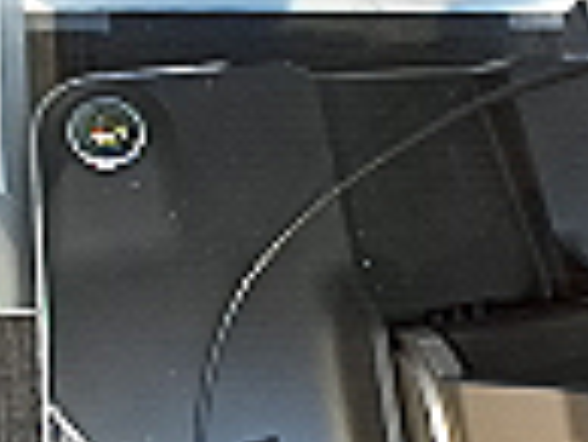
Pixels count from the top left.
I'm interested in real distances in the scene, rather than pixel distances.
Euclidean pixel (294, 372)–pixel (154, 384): 10cm.
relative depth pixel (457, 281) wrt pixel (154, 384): 8cm.
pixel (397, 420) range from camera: 38cm.
